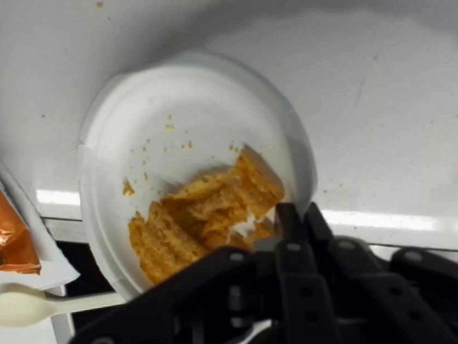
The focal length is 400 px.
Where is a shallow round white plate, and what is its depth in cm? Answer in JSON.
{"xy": [203, 109], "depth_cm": 17.9}
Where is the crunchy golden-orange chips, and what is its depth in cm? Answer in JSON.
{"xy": [208, 211], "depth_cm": 18.6}
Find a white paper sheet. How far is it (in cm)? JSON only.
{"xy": [54, 271], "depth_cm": 30.3}
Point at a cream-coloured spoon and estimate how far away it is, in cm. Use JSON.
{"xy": [42, 308], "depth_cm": 31.7}
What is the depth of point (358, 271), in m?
0.113
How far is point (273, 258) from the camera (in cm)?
12.6
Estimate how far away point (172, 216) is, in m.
0.192
